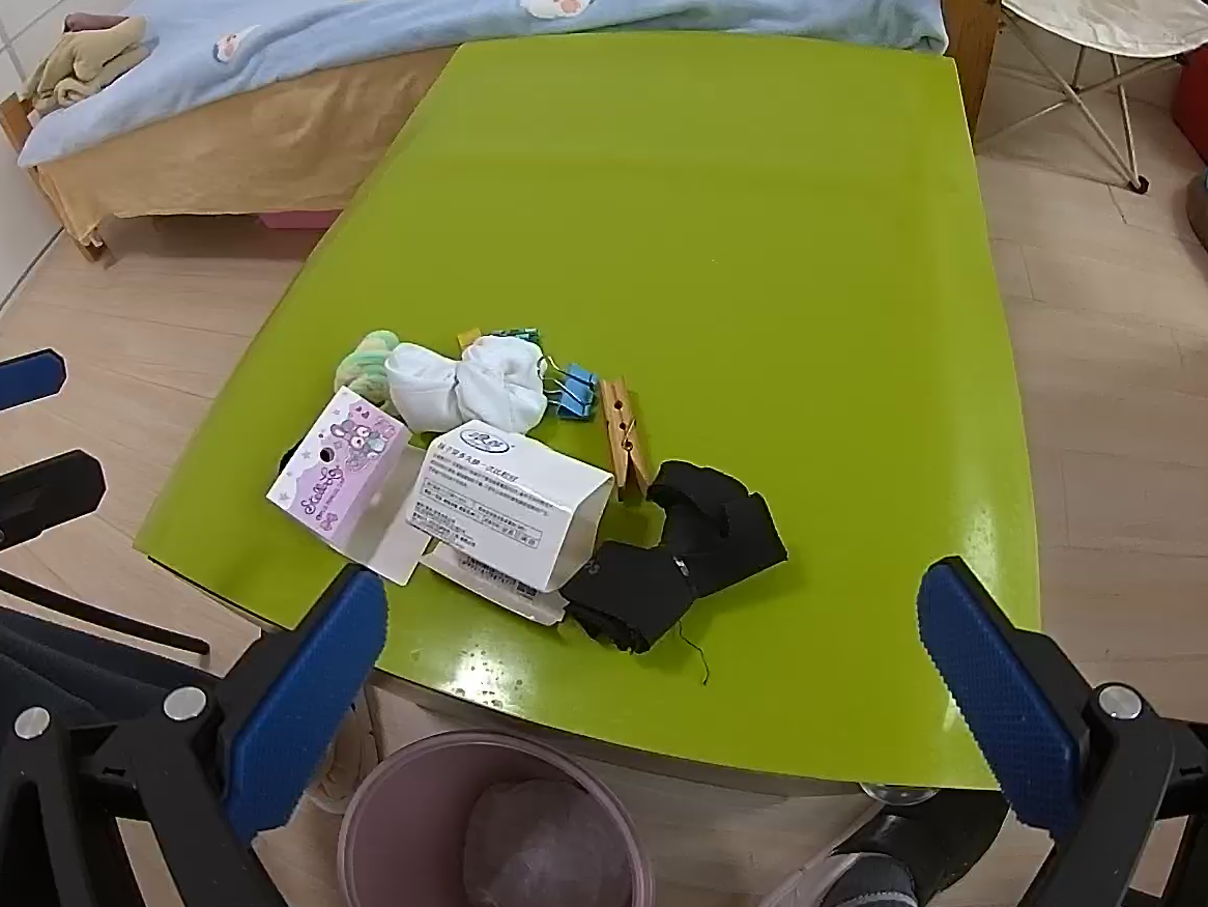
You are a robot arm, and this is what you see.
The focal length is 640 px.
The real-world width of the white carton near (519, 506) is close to 0.07 m.
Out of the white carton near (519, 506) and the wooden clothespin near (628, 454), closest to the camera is the white carton.
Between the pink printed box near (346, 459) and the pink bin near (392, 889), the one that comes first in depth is the pink printed box.
